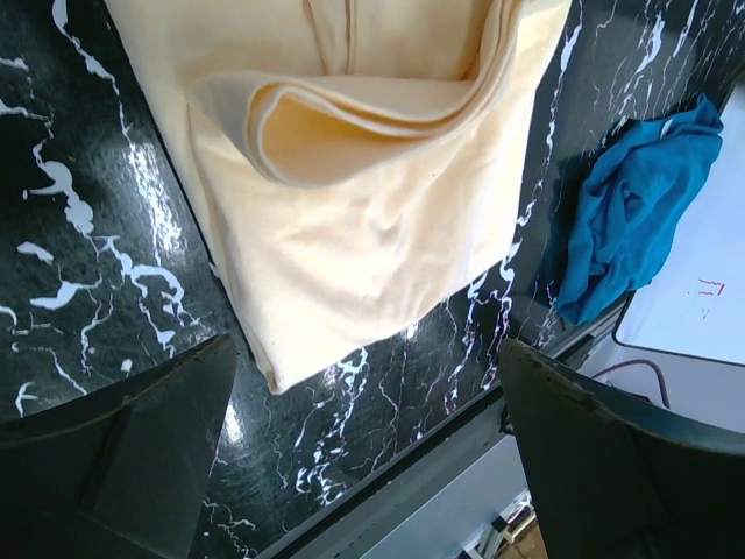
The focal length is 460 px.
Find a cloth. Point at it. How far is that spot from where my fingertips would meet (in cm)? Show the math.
Where the fingertips would meet: pixel (368, 342), depth ≈ 14.9 cm
Cloth: pixel (643, 183), depth ≈ 40.6 cm
Ahead = object depth - fingertip depth = 40.6 - 14.9 = 25.7 cm
Right of the fingertips ≈ 24.5 cm
Down from the fingertips ≈ -11.0 cm
Distance = √(ahead² + right² + down²) = √(25.7² + 24.5² + (-11.0)²) = 37.2 cm
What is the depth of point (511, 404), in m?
0.137
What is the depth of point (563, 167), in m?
0.374
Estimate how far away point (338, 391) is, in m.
0.331
